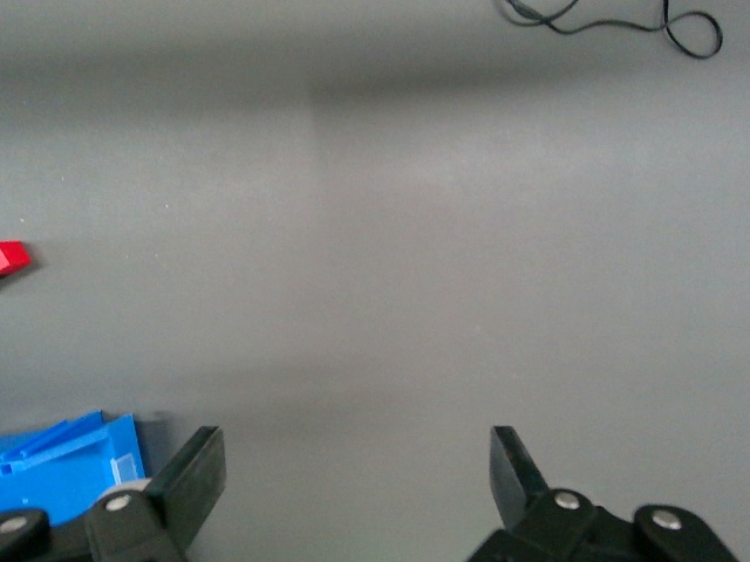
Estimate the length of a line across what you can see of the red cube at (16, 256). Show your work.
Real size ≈ 4.3 cm
Opposite edges: (16, 240), (16, 271)
Size in pixels = 271 - 240 = 31 px
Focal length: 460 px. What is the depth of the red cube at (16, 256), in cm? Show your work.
Depth = focal length × real size / size in pixels = 460 × 4.3 / 31 = 63.8 cm
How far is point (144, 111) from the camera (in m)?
0.599
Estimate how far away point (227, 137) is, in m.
0.599
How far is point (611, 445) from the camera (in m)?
0.636
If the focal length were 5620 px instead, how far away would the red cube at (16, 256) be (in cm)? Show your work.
Depth = focal length × real size / size in pixels = 5620 × 4.3 / 31 = 779.5 cm
